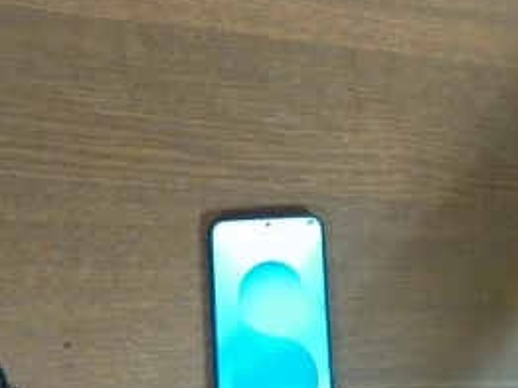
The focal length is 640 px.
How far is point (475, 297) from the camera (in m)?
0.468
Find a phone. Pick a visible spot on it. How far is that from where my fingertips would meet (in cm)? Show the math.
Where the fingertips would meet: at (311, 383), depth ≈ 9.5 cm
Phone: at (269, 284), depth ≈ 40.8 cm
Ahead = object depth - fingertip depth = 40.8 - 9.5 = 31.3 cm
Right of the fingertips ≈ -2.9 cm
Down from the fingertips ≈ 4.7 cm
Total distance = √(ahead² + right² + down²) = √(31.3² + (-2.9)² + 4.7²) = 31.8 cm
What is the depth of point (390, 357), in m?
0.438
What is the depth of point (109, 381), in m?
0.376
